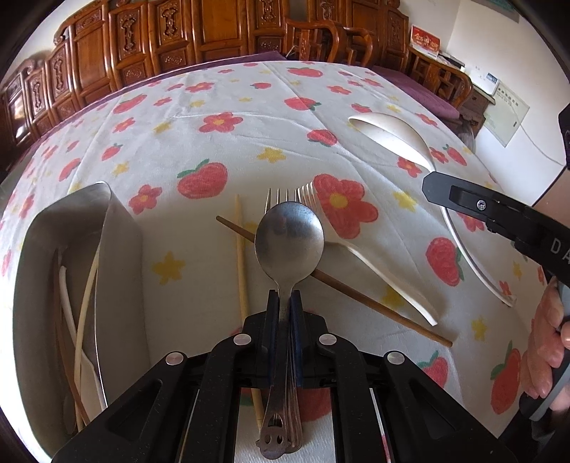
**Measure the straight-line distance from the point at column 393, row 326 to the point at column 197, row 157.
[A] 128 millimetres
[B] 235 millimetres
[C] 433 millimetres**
B

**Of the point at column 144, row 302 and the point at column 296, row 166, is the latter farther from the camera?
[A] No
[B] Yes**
B

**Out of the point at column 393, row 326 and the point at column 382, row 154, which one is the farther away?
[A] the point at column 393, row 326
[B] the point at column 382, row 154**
B

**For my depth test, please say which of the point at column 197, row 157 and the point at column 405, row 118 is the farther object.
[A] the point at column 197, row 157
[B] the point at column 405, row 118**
B

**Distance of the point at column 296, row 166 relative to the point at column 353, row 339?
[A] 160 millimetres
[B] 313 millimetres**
A

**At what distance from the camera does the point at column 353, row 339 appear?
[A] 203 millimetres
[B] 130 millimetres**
B

